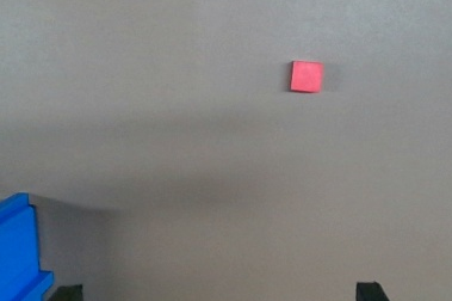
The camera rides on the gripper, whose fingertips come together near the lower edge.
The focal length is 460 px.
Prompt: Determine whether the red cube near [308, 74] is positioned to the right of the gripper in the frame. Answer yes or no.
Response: yes

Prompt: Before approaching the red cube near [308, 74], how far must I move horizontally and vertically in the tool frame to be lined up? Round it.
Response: It's 3 in to the right and 3 in up in the gripper's frame.

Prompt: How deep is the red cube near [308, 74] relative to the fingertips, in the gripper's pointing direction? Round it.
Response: 16 in along the approach axis.

